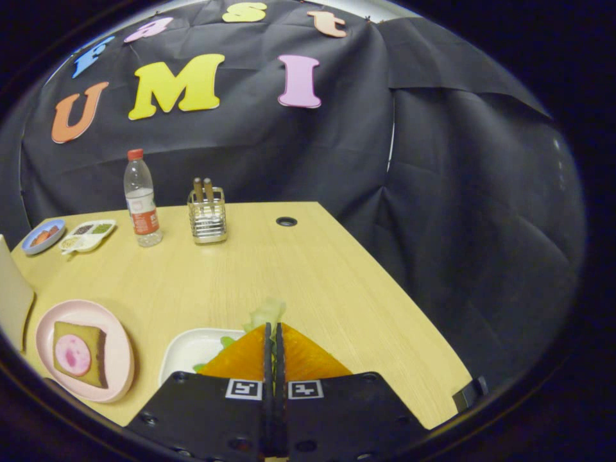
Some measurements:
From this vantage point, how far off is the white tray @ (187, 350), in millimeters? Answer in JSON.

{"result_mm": 178}

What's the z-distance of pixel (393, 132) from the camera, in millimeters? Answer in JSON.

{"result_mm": 744}

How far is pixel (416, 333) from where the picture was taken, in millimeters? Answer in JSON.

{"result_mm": 257}

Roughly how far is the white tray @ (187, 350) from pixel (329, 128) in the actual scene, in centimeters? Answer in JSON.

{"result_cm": 88.1}

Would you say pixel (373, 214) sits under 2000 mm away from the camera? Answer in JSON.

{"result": true}

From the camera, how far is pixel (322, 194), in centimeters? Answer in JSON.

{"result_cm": 87.1}

